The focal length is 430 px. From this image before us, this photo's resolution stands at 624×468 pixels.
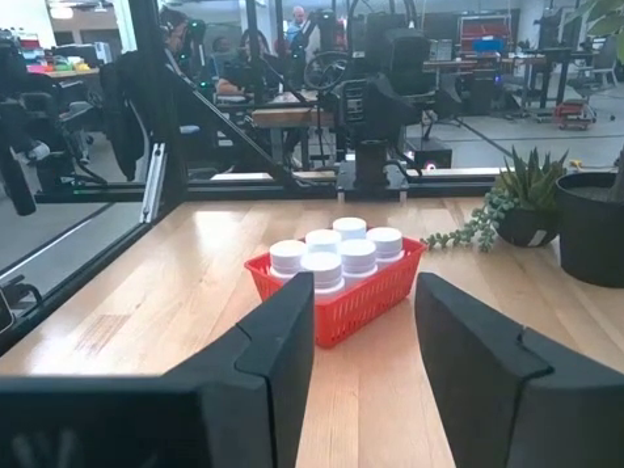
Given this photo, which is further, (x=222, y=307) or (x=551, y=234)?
(x=551, y=234)

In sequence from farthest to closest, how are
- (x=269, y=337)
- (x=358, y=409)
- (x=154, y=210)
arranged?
(x=154, y=210), (x=358, y=409), (x=269, y=337)

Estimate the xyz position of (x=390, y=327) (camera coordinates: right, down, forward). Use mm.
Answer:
(74, 88, 403)

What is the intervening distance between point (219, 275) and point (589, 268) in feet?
1.36

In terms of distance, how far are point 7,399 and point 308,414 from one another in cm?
29.9

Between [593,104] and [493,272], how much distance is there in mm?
4535

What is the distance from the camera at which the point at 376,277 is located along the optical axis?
1.253 feet

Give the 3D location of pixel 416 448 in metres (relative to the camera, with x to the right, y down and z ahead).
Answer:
(0.068, 0.141, 0.276)

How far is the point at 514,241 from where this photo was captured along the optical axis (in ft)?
1.77

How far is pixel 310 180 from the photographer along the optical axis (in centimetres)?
79.2

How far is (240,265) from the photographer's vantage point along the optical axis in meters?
0.54

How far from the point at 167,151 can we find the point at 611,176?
0.67m

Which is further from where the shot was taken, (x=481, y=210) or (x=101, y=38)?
(x=101, y=38)

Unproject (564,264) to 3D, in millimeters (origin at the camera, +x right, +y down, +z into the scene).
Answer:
(290, 34, 478)

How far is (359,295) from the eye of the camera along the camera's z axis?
37.4 centimetres

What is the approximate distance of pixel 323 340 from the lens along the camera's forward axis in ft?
1.22

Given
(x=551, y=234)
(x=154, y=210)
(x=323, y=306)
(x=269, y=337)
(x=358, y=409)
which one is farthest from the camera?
(x=154, y=210)

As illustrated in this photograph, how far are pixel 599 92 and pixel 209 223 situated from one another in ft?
15.28

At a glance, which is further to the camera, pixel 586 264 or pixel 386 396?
pixel 586 264

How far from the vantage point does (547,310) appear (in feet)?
1.35

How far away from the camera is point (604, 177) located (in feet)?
1.59

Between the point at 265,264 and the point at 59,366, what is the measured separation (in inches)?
7.93

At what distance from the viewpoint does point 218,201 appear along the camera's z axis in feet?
2.58
